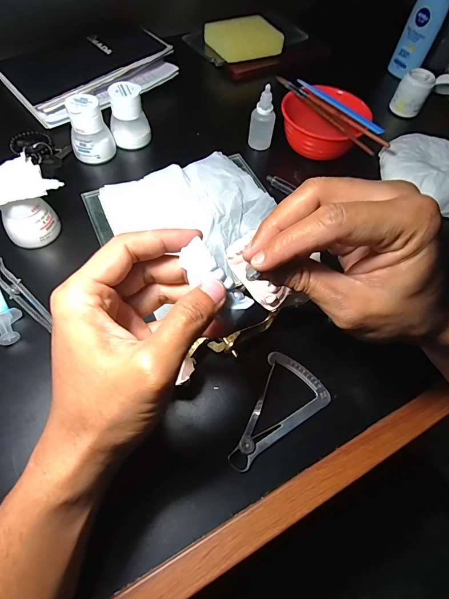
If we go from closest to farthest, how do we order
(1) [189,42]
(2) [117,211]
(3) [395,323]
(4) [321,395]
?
1. (3) [395,323]
2. (4) [321,395]
3. (2) [117,211]
4. (1) [189,42]

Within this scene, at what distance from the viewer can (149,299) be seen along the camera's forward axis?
22.6cm

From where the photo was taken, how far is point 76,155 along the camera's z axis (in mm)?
418

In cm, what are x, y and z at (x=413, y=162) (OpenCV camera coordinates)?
(22.4, -16.3, 40.5)

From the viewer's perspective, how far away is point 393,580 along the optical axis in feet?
1.357

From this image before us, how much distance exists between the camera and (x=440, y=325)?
0.654 ft

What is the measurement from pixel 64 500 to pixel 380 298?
0.190 meters

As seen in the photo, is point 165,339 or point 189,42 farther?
point 189,42

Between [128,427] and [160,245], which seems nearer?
[128,427]

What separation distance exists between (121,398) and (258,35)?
23.76 inches

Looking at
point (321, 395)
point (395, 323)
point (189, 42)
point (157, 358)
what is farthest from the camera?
point (189, 42)

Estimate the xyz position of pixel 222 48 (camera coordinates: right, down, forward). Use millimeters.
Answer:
(-3, -394, 538)

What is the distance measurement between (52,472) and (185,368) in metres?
0.115

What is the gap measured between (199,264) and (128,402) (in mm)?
85

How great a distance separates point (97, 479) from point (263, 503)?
13.2 cm

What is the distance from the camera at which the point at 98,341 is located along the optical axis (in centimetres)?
17.2

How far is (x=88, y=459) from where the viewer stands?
0.550 feet

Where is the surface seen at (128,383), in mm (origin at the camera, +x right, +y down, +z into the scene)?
(-45, 39, 159)

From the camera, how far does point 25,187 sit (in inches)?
12.12

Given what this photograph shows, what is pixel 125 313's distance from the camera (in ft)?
0.702

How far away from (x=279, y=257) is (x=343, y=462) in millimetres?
182

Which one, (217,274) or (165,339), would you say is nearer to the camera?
(165,339)

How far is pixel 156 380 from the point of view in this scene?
0.158m
